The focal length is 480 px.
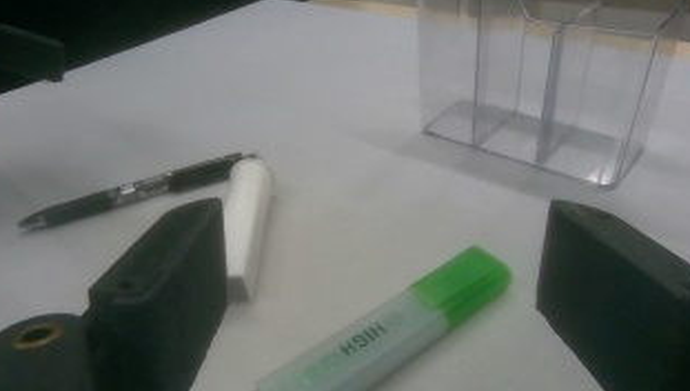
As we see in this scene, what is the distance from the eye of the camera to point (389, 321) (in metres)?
0.188

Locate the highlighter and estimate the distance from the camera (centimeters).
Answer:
(380,347), 17.9 centimeters

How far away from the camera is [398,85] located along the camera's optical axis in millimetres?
402

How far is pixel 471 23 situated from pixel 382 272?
0.146 m

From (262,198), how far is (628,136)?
192mm

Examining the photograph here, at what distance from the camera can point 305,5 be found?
0.622 m

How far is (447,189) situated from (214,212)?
0.208 metres

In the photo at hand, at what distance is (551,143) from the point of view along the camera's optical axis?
0.276 meters

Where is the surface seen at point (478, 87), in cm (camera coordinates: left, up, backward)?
(-7.9, 6.4, -28.7)

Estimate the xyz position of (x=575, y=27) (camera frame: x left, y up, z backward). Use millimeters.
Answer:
(-112, 81, -233)

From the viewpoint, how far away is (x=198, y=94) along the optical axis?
42.7 cm

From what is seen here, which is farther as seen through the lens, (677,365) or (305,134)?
(305,134)

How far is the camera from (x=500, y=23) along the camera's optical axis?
10.14 inches

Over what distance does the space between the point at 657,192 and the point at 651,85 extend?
5.8 cm

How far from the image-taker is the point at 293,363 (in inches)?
6.96

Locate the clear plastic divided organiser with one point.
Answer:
[555,63]

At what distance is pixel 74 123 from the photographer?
405 millimetres

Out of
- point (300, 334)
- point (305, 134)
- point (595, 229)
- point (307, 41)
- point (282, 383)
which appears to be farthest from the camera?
point (307, 41)

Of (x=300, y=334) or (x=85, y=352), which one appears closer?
(x=85, y=352)
